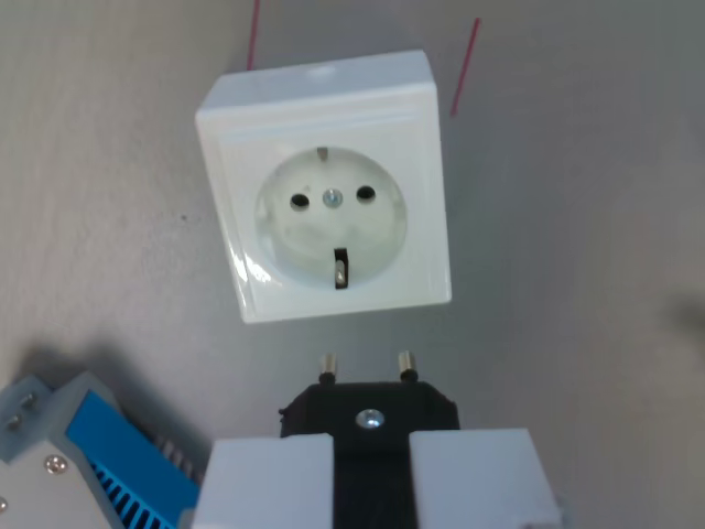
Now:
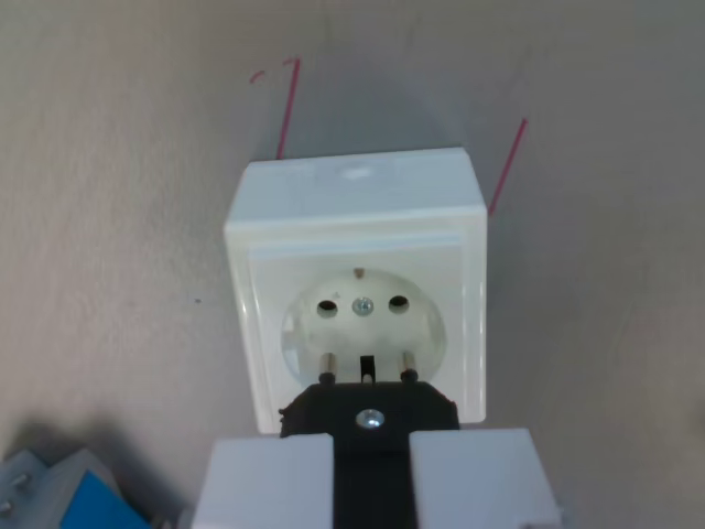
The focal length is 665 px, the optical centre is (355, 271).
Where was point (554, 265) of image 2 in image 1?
[517, 164]
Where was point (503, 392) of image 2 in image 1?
[478, 295]
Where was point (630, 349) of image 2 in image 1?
[595, 245]
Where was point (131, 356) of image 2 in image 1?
[125, 276]
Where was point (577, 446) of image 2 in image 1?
[552, 346]
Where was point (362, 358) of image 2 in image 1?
[336, 251]
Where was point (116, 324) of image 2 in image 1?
[108, 245]
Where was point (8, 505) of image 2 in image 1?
[16, 418]
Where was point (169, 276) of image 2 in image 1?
[154, 194]
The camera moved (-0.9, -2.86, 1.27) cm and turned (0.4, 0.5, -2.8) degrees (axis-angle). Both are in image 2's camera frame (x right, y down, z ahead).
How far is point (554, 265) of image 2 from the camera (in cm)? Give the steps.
Same point in image 1: (517, 164)
Lens distortion: small
Corrected for the turn = (517, 164) rotated by (-0.4, -0.5, 2.8) degrees = (516, 177)
Disparity in y = 177 − 265 = -88 px
Pixels from centre = 177 − 271 = -94 px
Depth = (focal length × move down − pixels from centre × move ahead) / disparity = (665 × (-2.86) − (-94) × 1.27) / (-88) = (-1901.9 − (-119.38)) / (-88) = -1782.52 / (-88) = 20.3 cm
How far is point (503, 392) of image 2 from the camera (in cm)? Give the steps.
Same point in image 1: (478, 295)
Lens distortion: small
Corrected for the turn = (478, 295) rotated by (-0.4, -0.5, 2.8) degrees = (471, 305)
Disparity in y = 305 − 392 = -87 px
Pixels from centre = 305 − 271 = 34 px
Depth = (focal length × move down − pixels from centre × move ahead) / disparity = (665 × (-2.86) − 34 × 1.27) / (-87) = (-1901.9 − 43.18) / (-87) = -1945.08 / (-87) = 22.4 cm
